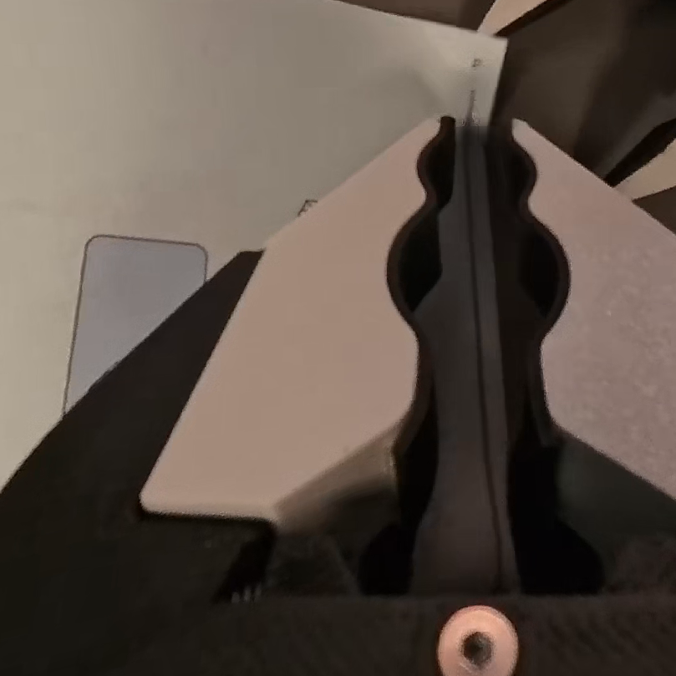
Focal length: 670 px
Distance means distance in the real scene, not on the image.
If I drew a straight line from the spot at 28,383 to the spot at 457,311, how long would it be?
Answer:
approx. 8.0 cm
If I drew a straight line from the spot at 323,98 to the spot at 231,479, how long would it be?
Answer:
approx. 9.8 cm
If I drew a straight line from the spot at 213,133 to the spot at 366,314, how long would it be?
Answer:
approx. 6.7 cm
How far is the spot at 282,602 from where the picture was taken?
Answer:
approx. 6.1 cm
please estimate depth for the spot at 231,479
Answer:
approx. 7.4 cm
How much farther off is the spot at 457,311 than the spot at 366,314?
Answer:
approx. 6.4 cm
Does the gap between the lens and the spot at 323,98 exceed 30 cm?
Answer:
no
